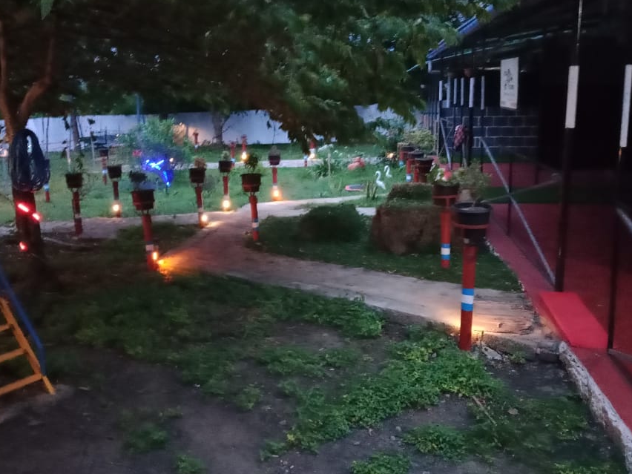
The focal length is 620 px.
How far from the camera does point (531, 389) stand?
14.8 ft

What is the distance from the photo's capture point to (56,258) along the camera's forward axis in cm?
844

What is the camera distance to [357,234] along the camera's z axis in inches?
363

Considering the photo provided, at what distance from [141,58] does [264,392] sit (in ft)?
15.3

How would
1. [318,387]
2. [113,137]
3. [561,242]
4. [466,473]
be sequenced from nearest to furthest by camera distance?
[466,473], [318,387], [561,242], [113,137]

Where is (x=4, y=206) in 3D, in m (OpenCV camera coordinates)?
(-6.92, -0.68, 13.69)

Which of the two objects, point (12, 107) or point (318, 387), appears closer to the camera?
point (318, 387)

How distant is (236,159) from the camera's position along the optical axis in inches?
895

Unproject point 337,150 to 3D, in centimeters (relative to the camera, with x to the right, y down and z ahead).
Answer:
(67, -276, 1973)

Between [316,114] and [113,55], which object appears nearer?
[316,114]

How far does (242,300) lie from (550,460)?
3.61 metres

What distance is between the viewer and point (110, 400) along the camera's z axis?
4.41 meters

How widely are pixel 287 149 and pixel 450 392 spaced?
23097 mm

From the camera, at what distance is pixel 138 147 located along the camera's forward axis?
17017 millimetres

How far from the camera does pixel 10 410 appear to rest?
14.0 feet

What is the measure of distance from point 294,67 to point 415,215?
3322 millimetres

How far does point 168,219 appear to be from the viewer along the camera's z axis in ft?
36.3

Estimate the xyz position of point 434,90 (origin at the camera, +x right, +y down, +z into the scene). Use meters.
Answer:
(4.19, -5.21, 21.99)

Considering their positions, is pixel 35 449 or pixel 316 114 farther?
pixel 316 114

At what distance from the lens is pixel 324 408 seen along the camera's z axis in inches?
166

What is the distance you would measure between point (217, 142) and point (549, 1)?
902 inches

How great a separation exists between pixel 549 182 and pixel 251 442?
14.8ft

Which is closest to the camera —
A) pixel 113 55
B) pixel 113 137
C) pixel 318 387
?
pixel 318 387
